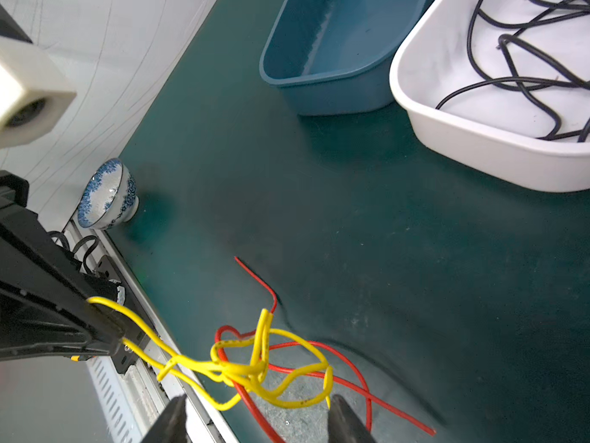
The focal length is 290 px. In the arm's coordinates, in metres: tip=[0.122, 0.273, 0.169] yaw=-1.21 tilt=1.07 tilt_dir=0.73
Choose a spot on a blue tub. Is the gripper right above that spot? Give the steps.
Blue tub: at (334, 41)
Spot straight below the gripper: (371, 410)
Gap right in the picture ≈ 0.033 m (measured in the arm's xy plane; from this camera angle, the point appears left of the landing spot)
Gap up in the picture ≈ 0.384 m
Picture right, in the arm's axes = (cos(yaw), sin(yaw)) = (cos(-1.21), sin(-1.21)) = (0.353, -0.936)
Picture up, in the arm's axes = (-sin(yaw), cos(yaw)) = (0.936, 0.353)
Move = gap right * picture right + gap up * picture up = 0.033 * (0.353, -0.936) + 0.384 * (0.936, 0.353) = (0.371, 0.105) m
Goal = tip + move = (0.122, 0.273) + (0.371, 0.105) = (0.493, 0.378) m
Distance to move = sqrt(0.371^2 + 0.105^2) = 0.386 m
Lined up (within 0.02 m)? 0.386 >= 0.02, so no
